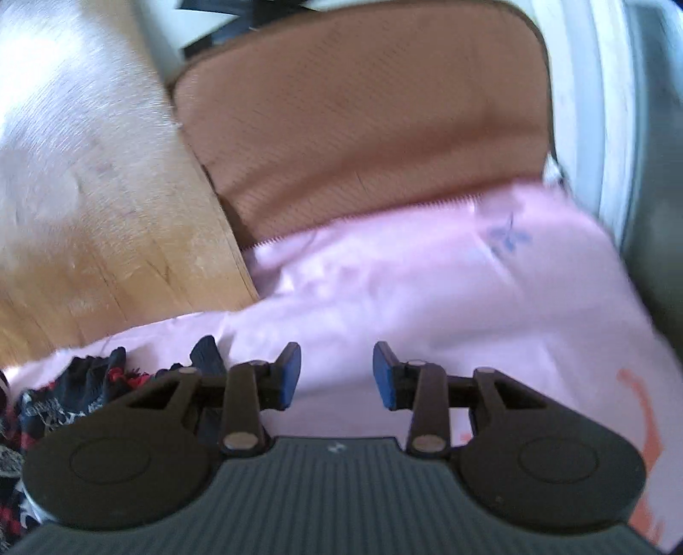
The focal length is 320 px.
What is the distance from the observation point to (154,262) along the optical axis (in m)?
0.275

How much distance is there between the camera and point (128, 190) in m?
0.230

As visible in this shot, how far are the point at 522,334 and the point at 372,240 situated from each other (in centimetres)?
14.0

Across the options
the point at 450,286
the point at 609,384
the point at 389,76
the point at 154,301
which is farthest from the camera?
the point at 154,301

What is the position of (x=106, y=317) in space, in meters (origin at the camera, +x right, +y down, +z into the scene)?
(-0.303, 0.039, 0.315)

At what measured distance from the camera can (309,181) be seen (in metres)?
0.234

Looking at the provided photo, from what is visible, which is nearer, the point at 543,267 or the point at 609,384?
the point at 609,384

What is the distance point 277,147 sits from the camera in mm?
218

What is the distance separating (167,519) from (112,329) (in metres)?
0.399

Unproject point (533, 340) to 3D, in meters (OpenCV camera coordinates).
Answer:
(0.125, 0.035, 0.183)

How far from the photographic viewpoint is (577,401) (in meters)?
0.141

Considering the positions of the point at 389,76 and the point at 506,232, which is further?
the point at 506,232

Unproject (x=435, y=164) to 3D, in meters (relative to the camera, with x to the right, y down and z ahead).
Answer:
(0.070, -0.096, 0.229)

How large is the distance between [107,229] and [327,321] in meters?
0.242

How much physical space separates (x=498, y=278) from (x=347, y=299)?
124 millimetres

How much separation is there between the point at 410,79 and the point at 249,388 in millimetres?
222

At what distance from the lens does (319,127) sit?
21.0 cm

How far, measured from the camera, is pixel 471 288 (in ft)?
0.765

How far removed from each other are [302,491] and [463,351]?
0.567ft

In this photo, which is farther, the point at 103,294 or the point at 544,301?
the point at 103,294

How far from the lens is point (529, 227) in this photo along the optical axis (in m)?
0.243

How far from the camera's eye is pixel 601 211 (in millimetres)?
235

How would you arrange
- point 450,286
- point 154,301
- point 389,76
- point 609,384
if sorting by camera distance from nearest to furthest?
point 609,384, point 389,76, point 450,286, point 154,301
